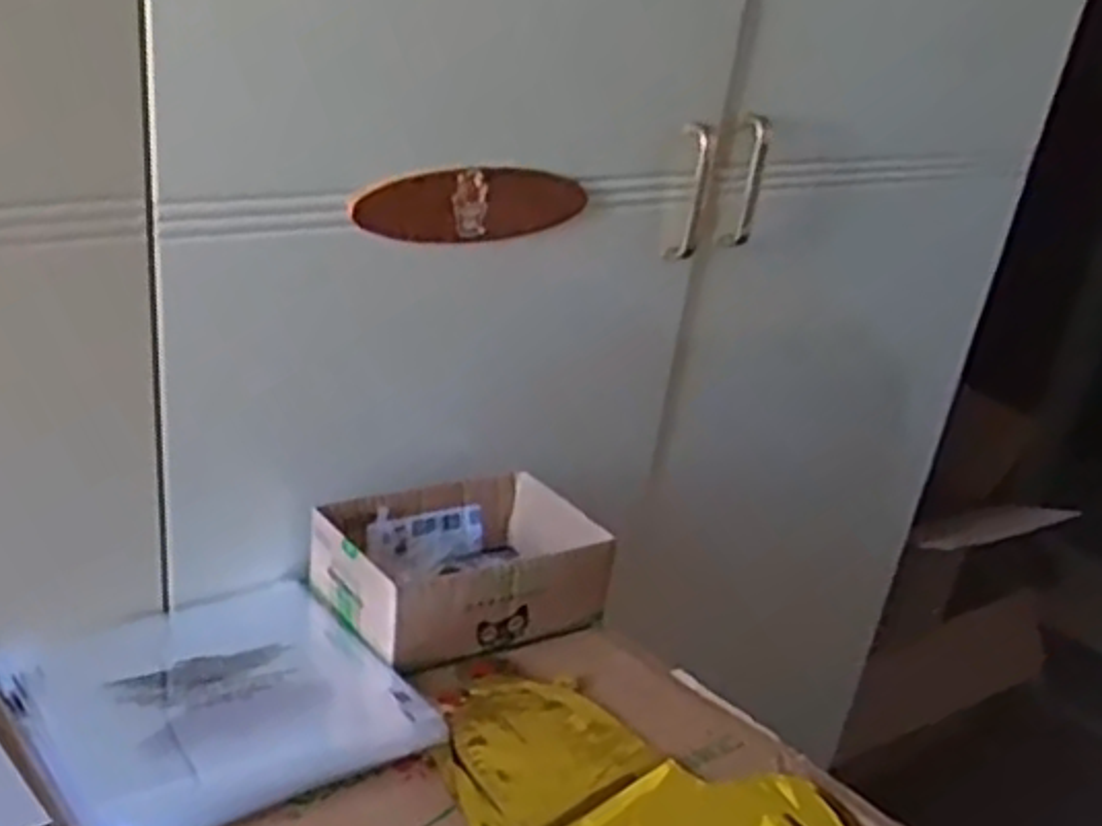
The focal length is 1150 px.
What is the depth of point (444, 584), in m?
0.80
